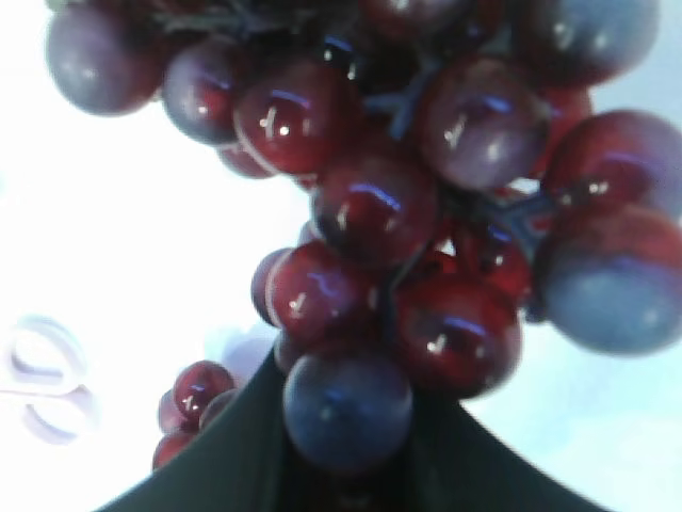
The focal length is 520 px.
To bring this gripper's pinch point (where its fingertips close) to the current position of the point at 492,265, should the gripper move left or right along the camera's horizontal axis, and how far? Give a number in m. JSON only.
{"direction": "right", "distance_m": 0.026}

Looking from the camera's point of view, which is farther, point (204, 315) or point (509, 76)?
point (204, 315)

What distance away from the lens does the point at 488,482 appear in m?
0.065

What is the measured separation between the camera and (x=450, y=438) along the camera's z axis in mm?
76

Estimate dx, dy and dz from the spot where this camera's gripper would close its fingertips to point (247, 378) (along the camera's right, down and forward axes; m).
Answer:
(-0.030, 0.022, 0.052)

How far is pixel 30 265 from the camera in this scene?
182 mm

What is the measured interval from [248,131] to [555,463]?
136 mm

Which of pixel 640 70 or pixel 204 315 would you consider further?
pixel 204 315

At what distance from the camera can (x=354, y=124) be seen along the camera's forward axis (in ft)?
0.269

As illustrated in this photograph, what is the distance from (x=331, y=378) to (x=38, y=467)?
0.203 metres

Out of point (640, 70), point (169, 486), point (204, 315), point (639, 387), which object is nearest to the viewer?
point (169, 486)

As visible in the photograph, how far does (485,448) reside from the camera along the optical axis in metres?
0.073

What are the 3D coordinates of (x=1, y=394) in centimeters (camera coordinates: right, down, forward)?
(-12.8, 6.0, 19.8)

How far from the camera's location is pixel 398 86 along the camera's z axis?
0.088m

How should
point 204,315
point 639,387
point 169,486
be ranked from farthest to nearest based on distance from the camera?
point 204,315 → point 639,387 → point 169,486

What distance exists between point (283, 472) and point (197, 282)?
0.103m

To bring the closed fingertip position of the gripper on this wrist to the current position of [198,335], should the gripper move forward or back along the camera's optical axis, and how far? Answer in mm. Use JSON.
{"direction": "forward", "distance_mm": 53}

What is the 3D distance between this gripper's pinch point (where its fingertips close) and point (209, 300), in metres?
0.064

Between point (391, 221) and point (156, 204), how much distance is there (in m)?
0.108

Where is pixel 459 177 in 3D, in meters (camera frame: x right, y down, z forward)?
(0.017, -0.009, 0.078)

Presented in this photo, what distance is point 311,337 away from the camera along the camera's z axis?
8.5cm

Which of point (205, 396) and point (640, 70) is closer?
point (640, 70)

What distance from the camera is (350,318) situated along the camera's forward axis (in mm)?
83

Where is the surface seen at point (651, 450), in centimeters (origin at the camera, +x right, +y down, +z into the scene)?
(8.6, 6.0, 14.7)

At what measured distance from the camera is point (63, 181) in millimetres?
168

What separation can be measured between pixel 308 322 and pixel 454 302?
2.3 cm

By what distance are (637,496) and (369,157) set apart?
0.141 m
